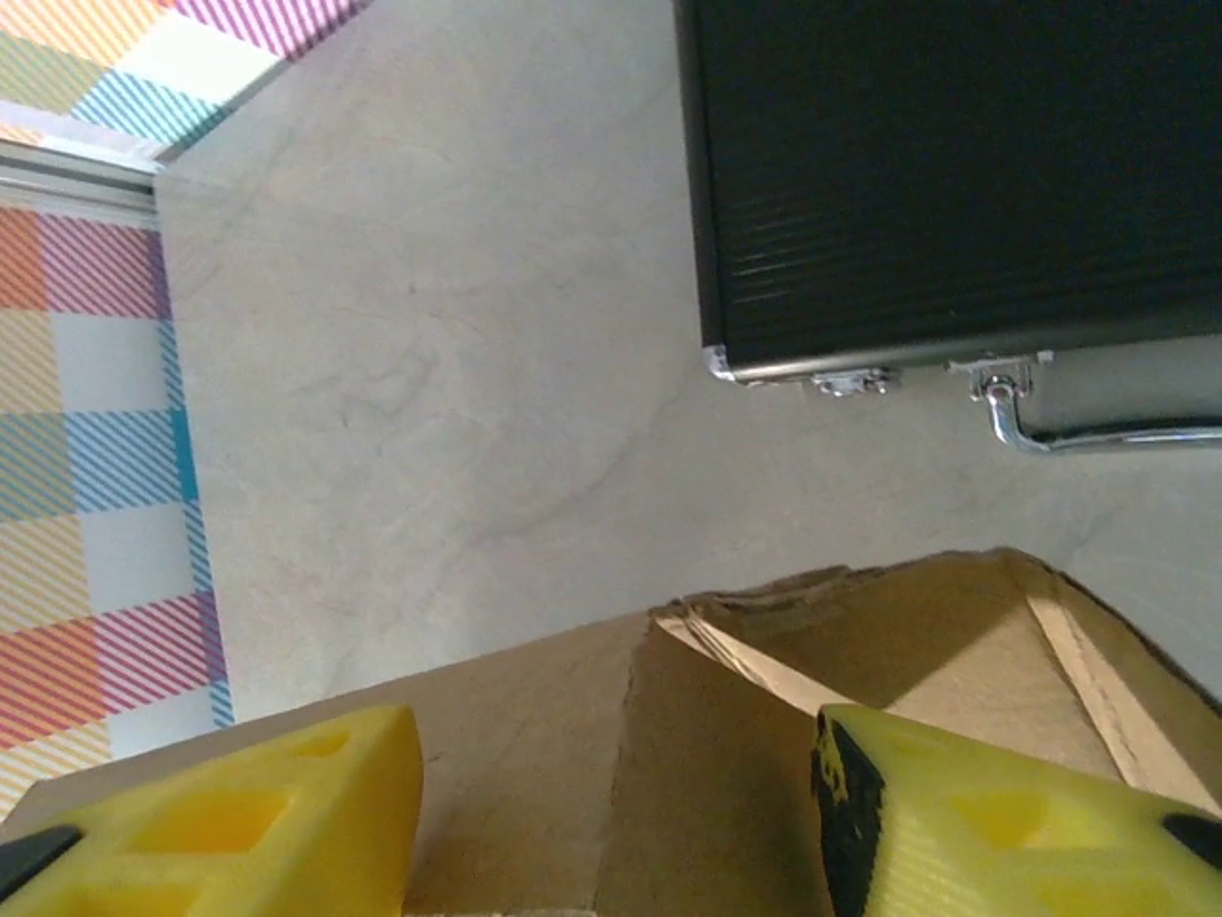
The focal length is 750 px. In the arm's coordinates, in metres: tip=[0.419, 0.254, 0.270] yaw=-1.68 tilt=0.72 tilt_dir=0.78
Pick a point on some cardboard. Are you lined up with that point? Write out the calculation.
Cardboard: at (617, 768)
Where the gripper would land, going straight down: (614, 744)
Error right in the image ≈ 0.004 m
Error up in the image ≈ -0.001 m
Image right, in the arm's axes = (cos(yaw), sin(yaw)) = (cos(-1.68), sin(-1.68)) = (-0.109, -0.994)
Image up, in the arm's axes = (-sin(yaw), cos(yaw)) = (0.994, -0.109)
Move = error right × image right + error up × image up = 0.004 × (-0.109, -0.994) + (-0.001) × (0.994, -0.109) = (-0.001, -0.004) m
Goal = tip + move = (0.419, 0.254) + (-0.001, -0.004) = (0.418, 0.250) m
Distance to move = √((-0.001)² + (-0.004)²) = 0.004 m
Lined up (within 0.02 m)? 0.004 < 0.02, so yes
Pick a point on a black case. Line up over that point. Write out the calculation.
Black case: at (974, 180)
Where the gripper would land, going straight down: (614, 744)
Error right in the image ≈ 0.014 m
Error up in the image ≈ 0.116 m
Image right, in the arm's axes = (cos(yaw), sin(yaw)) = (cos(-1.68), sin(-1.68)) = (-0.109, -0.994)
Image up, in the arm's axes = (-sin(yaw), cos(yaw)) = (0.994, -0.109)
Move = error right × image right + error up × image up = 0.014 × (-0.109, -0.994) + 0.116 × (0.994, -0.109) = (0.114, -0.027) m
Goal = tip + move = (0.419, 0.254) + (0.114, -0.027) = (0.533, 0.227) m
Distance to move = √(0.114² + (-0.027)²) = 0.117 m
Already lined up (within 0.02 m)? 0.117 ≥ 0.02, so no
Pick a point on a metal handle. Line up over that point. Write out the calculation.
Metal handle: at (999, 390)
Where the gripper would land, going straight down: (614, 744)
Error right in the image ≈ 0.015 m
Error up in the image ≈ 0.053 m
Image right, in the arm's axes = (cos(yaw), sin(yaw)) = (cos(-1.68), sin(-1.68)) = (-0.109, -0.994)
Image up, in the arm's axes = (-sin(yaw), cos(yaw)) = (0.994, -0.109)
Move = error right × image right + error up × image up = 0.015 × (-0.109, -0.994) + 0.053 × (0.994, -0.109) = (0.051, -0.021) m
Goal = tip + move = (0.419, 0.254) + (0.051, -0.021) = (0.470, 0.233) m
Distance to move = √(0.051² + (-0.021)²) = 0.055 m
Already lined up (within 0.02 m)? 0.055 ≥ 0.02, so no
